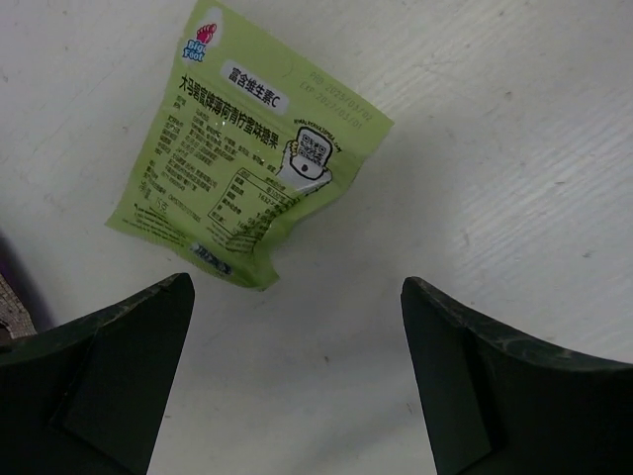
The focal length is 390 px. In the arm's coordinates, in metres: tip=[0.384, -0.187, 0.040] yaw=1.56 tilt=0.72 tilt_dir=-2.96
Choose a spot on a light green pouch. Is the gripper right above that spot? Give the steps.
Light green pouch: pixel (258, 139)
Going straight down, the gripper lands at: (306, 270)
Error right in the image ≈ -0.017 m
Error up in the image ≈ 0.056 m
Image right, in the arm's axes = (cos(yaw), sin(yaw)) = (cos(1.56), sin(1.56)) = (0.011, 1.000)
Image up, in the arm's axes = (-sin(yaw), cos(yaw)) = (-1.000, 0.011)
Move = error right * image right + error up * image up = -0.017 * (0.011, 1.000) + 0.056 * (-1.000, 0.011) = (-0.056, -0.016) m
Goal = tip + move = (0.384, -0.187) + (-0.056, -0.016) = (0.328, -0.203) m
Length of the move = sqrt((-0.056)^2 + (-0.016)^2) = 0.058 m
Lined up (within 0.02 m)? 0.058 >= 0.02, so no
